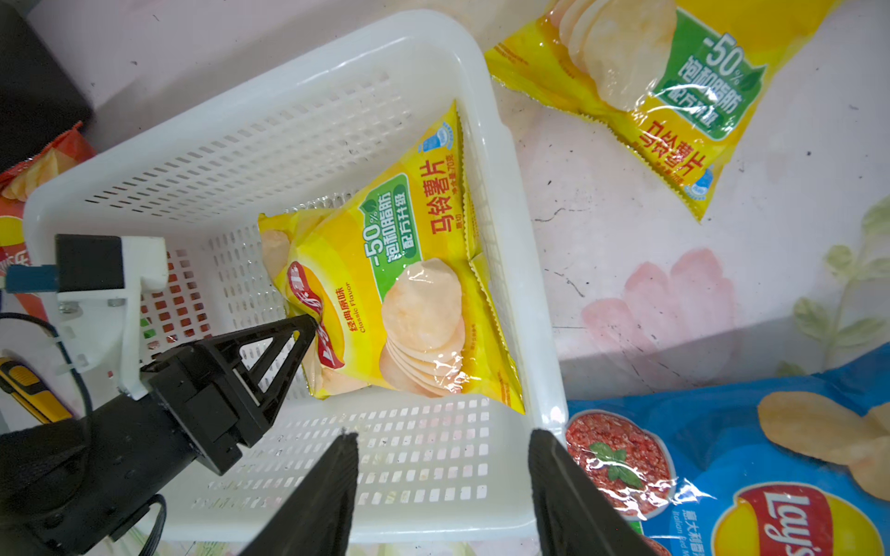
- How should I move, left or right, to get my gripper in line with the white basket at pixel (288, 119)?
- For the white basket at pixel (288, 119), it's left.
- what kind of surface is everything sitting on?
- Pale surface with a floral print
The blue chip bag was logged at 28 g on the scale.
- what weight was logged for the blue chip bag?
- 28 g
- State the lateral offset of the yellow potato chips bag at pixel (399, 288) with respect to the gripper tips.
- 2.5 cm to the left.
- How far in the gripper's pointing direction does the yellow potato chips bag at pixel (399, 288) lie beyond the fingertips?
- Around 9.5 cm forward.
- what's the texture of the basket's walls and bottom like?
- Perforated with rows of small holes
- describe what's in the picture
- A black robot gripper reaches into a white plastic basket holding a yellow bag of potato chips, with more chip bags lying around it on a pale floral surface.
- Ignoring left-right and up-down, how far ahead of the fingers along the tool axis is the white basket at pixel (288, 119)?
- 14.8 cm in the pointing direction.
